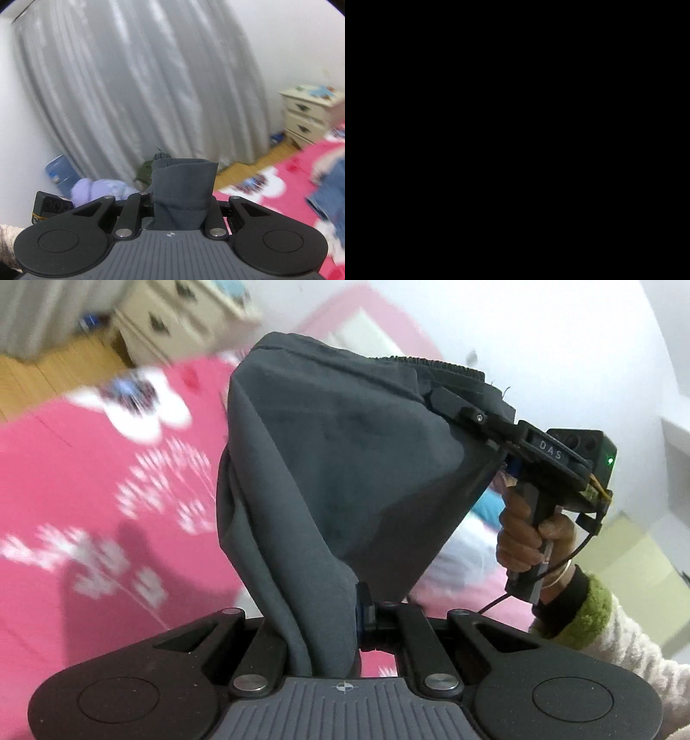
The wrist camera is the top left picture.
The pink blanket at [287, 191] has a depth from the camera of 0.421 m.
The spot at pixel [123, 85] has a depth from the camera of 1.176 m.
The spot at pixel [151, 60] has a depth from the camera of 1.116 m.
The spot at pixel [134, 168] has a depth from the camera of 1.463 m.
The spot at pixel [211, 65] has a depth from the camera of 1.125 m.
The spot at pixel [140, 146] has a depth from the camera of 1.415 m.
